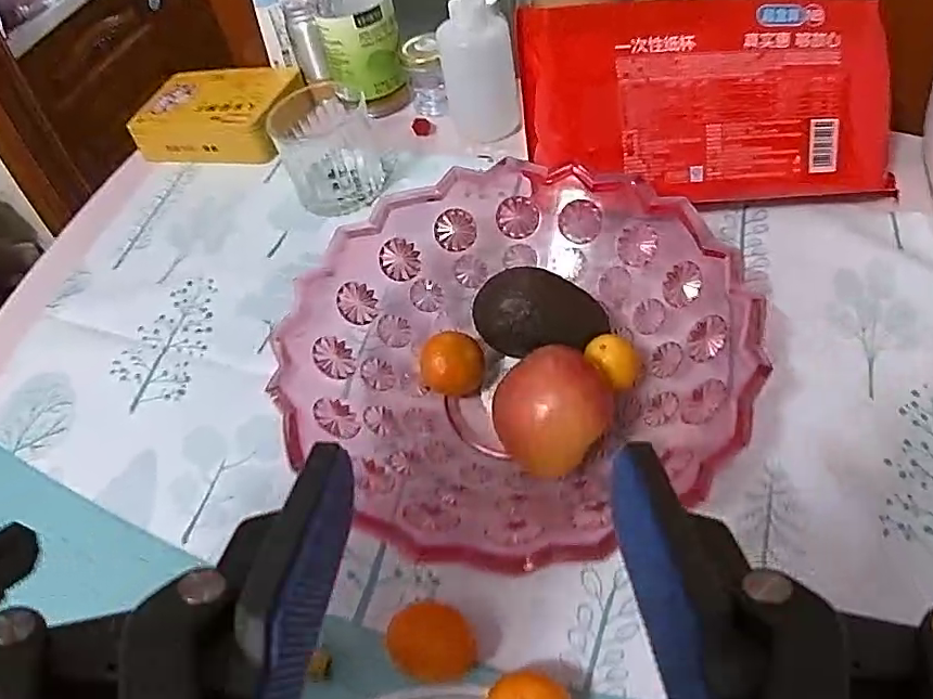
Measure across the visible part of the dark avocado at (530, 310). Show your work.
True span ~ 7.7 cm
Edge pixels: (472, 318), (599, 302)
Span in the image = sqrt((599 - 472)**2 + (318 - 302)**2) = 128 px
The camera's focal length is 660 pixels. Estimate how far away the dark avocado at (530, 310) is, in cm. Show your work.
Distance = focal length * true span / span in the image = 660 * 7.7 / 128 = 39.7 cm
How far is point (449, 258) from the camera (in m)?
0.447
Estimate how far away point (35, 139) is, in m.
1.115
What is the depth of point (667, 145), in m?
0.441
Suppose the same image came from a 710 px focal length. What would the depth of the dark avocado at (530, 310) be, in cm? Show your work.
Distance = focal length * true span / span in the image = 710 * 7.7 / 128 = 42.7 cm
